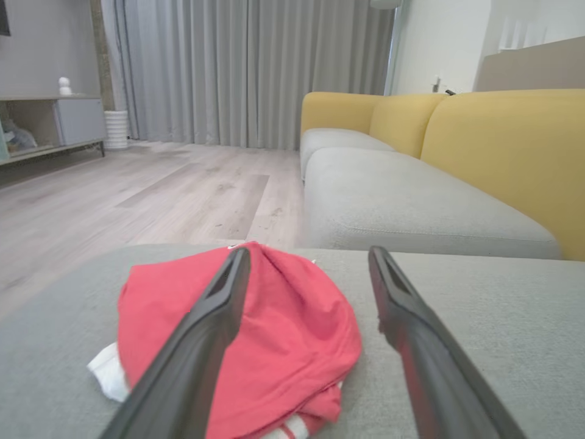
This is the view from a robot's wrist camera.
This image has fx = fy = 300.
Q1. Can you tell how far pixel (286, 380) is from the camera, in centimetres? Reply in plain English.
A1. In this image, the depth of pixel (286, 380) is roughly 18.9 cm.

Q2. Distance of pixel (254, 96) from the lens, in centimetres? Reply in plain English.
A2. Along the camera's viewing axis, pixel (254, 96) is 345.9 cm out.

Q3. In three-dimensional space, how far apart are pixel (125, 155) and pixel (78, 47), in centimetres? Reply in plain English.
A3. The straight-line distance between pixel (125, 155) and pixel (78, 47) is 103.4 cm.

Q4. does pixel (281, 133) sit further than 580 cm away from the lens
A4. No.

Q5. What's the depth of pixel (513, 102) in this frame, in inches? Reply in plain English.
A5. Pixel (513, 102) appears at a camera distance of 37.2 in.

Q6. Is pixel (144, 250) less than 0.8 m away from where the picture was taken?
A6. Yes.

